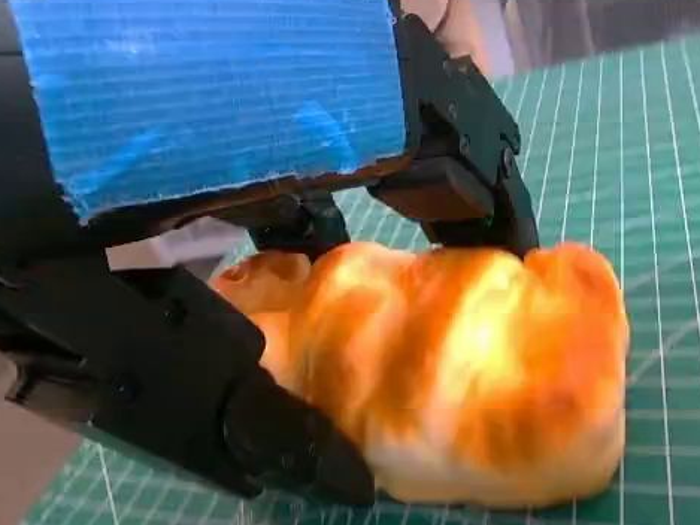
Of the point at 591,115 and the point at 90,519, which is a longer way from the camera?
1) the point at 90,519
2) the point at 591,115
2) the point at 591,115
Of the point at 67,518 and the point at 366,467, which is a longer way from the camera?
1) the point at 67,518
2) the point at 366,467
1) the point at 67,518
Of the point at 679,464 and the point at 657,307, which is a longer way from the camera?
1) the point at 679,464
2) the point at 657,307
2) the point at 657,307
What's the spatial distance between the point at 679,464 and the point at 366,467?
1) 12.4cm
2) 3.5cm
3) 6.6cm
3) 6.6cm
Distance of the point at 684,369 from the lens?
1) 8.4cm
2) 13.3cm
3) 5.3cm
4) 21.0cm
2) 13.3cm
